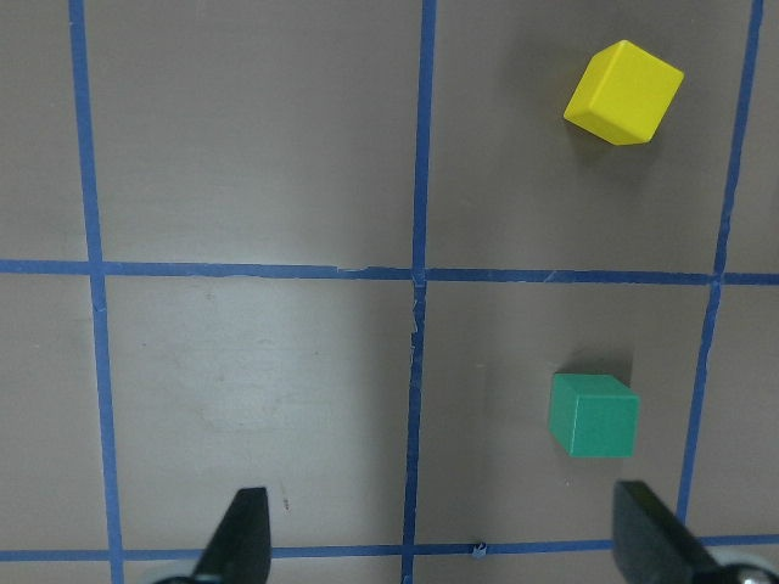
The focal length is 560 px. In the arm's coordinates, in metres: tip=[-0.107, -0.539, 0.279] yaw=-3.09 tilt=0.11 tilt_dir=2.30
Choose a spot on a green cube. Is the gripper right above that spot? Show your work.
Green cube: pixel (593, 413)
Going straight down, the gripper lands at: (382, 297)
Offset right in the picture ≈ 0.153 m
Offset up in the picture ≈ -0.081 m
Picture right, in the arm's axes = (cos(yaw), sin(yaw)) = (cos(-3.09), sin(-3.09)) = (-0.999, -0.052)
Picture up, in the arm's axes = (-sin(yaw), cos(yaw)) = (0.052, -0.999)
Move = offset right × picture right + offset up × picture up = 0.153 × (-0.999, -0.052) + (-0.081) × (0.052, -0.999) = (-0.157, 0.073) m
New position = tip + move = (-0.107, -0.539) + (-0.157, 0.073) = (-0.264, -0.466) m
Length of the move = √((-0.157)² + 0.073²) = 0.173 m
Lined up (within 0.02 m)? 0.173 ≥ 0.02, so no
